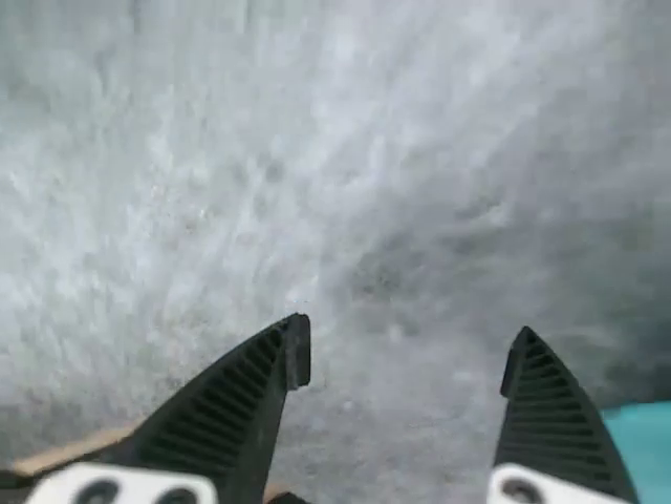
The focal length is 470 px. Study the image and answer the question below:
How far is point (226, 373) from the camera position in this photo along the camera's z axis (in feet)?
0.340

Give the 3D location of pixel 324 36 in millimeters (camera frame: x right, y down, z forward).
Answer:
(-5, -53, 117)

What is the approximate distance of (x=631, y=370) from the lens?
6.03 inches

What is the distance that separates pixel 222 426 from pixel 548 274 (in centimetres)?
10.1

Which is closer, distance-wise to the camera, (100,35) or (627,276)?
(100,35)

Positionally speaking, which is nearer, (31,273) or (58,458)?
(31,273)

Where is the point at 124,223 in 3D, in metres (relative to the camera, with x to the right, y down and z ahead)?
(-0.062, -0.008, 0.133)

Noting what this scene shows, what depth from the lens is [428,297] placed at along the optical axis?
14.2 cm

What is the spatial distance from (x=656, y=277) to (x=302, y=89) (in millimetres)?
117

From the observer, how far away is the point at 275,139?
0.125 m

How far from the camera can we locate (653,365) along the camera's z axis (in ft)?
0.501

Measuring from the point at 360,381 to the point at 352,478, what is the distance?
4.1 centimetres

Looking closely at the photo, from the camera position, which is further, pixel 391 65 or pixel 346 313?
pixel 346 313

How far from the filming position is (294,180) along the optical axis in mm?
129

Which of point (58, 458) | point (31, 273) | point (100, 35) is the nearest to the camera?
point (100, 35)

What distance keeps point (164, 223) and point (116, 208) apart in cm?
1.3

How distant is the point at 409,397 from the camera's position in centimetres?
15.5

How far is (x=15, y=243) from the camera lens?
0.440ft

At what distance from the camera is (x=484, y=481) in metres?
0.169

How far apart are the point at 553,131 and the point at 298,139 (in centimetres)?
6.8

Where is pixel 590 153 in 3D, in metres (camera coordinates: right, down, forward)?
(0.066, -0.027, 0.128)

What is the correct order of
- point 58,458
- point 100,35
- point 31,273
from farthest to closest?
point 58,458 > point 31,273 > point 100,35

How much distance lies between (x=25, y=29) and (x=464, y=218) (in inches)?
4.82
